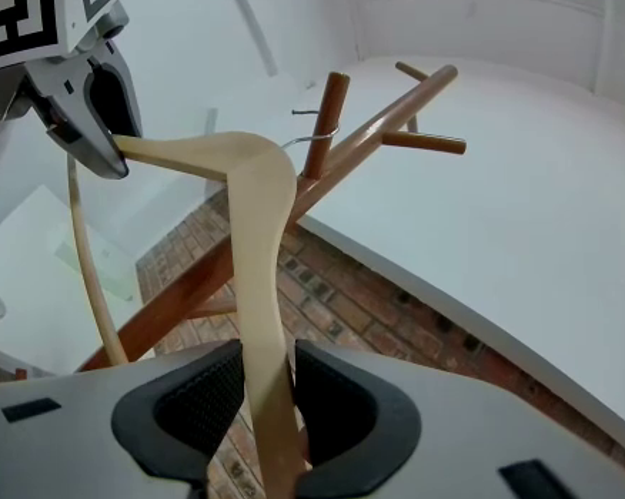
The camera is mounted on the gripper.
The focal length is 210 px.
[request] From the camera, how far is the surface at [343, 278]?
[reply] 23.5 in.
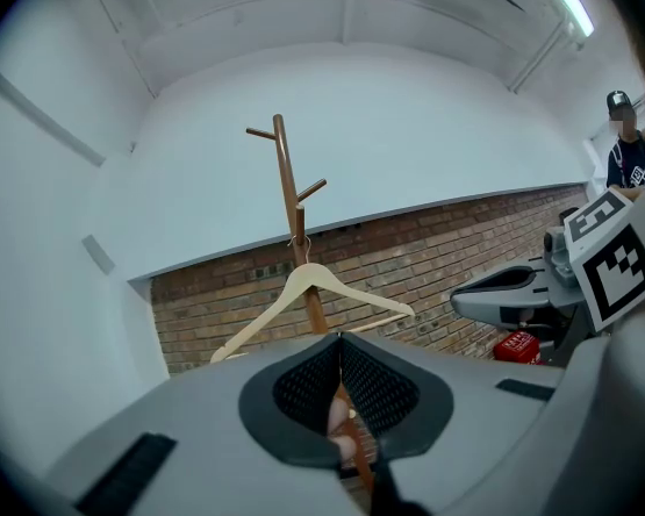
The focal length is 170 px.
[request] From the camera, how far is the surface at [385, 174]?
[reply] 28.3 in.
